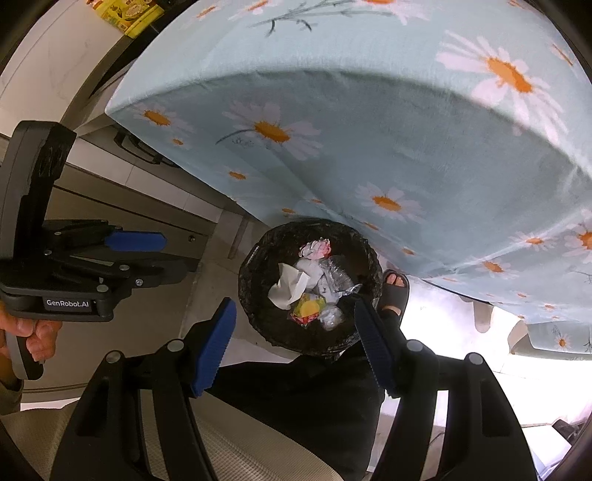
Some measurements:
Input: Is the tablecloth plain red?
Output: No, it is light blue with white daisies.
Input: depth of the surface at 374,158
Answer in a sentence.
Output: Judging by eye, the surface at 374,158 is 10.5 centimetres from the camera.
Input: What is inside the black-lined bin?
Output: Crumpled wrappers and other trash are in the bin.
Input: Less than 200 centimetres from the camera: is that where the surface at 244,335 is? (Y/N)
Output: Y
Input: Let me know the depth of the bin at 251,281. Answer in a sentence.
Output: The distance between the lens and the bin at 251,281 is 42.6 centimetres.
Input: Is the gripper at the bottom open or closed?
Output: The gripper is open.
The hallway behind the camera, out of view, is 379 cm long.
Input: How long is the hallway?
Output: The hallway is 379 cm long.
Input: the depth at the surface at 436,347? Answer in a sentence.
Output: In camera coordinates, the surface at 436,347 has a depth of 72.4 centimetres.
